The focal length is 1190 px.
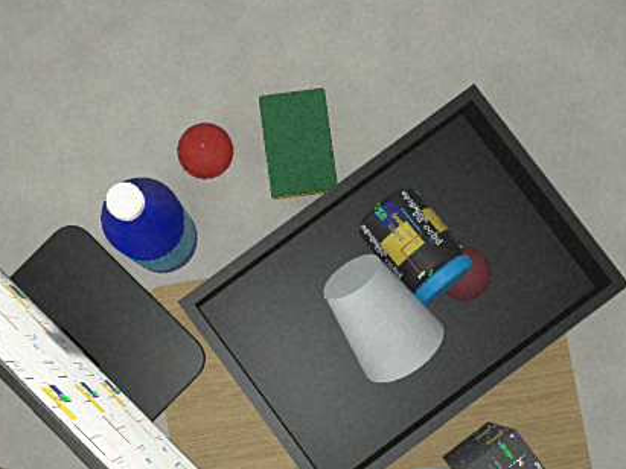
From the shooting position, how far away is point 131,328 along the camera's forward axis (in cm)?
127.3

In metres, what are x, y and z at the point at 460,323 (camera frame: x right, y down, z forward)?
(0.159, 0.096, 1.286)

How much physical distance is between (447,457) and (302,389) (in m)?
0.168

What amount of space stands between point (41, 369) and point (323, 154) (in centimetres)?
48.9

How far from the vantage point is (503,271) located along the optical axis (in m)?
1.293

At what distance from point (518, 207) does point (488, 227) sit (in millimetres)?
40

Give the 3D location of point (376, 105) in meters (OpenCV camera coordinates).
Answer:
(0.070, -0.141, 1.314)

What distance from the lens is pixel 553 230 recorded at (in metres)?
1.292

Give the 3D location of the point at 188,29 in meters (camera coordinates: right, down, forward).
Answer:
(-0.138, -0.227, 1.320)

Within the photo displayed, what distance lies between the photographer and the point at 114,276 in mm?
1278

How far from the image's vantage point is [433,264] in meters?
1.174

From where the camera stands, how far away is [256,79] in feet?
4.314

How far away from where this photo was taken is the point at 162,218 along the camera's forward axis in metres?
1.076

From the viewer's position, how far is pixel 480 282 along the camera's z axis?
4.072 feet

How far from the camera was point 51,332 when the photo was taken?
107.7cm
